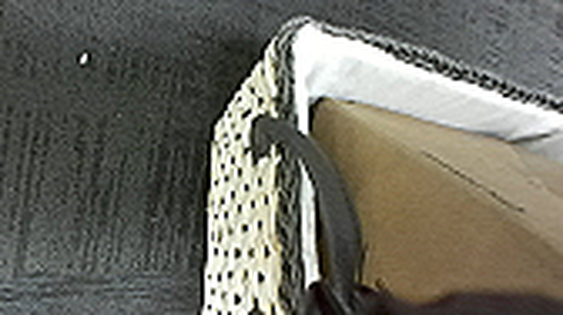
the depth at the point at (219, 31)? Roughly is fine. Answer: About 0.36 meters
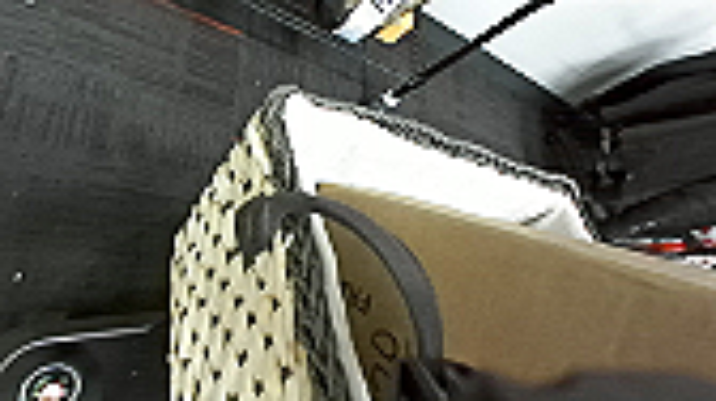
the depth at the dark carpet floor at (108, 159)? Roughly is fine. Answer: About 0.75 meters
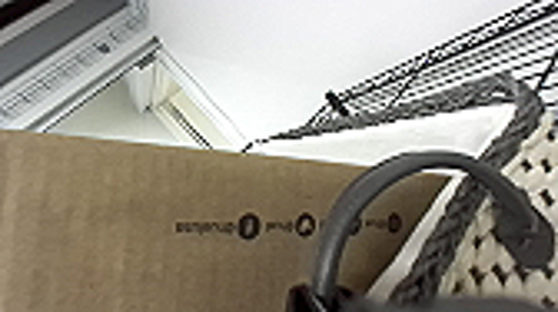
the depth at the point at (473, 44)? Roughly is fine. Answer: About 0.50 meters
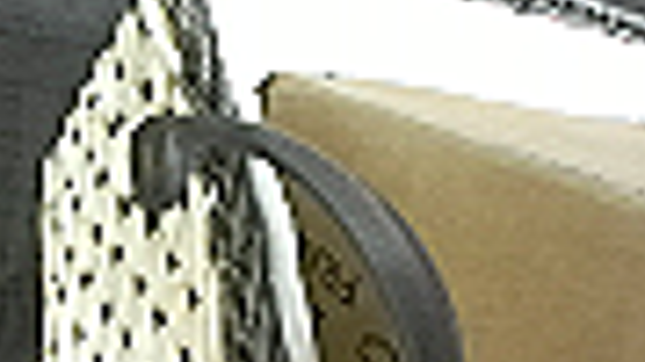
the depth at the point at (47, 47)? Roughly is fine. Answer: About 0.78 meters
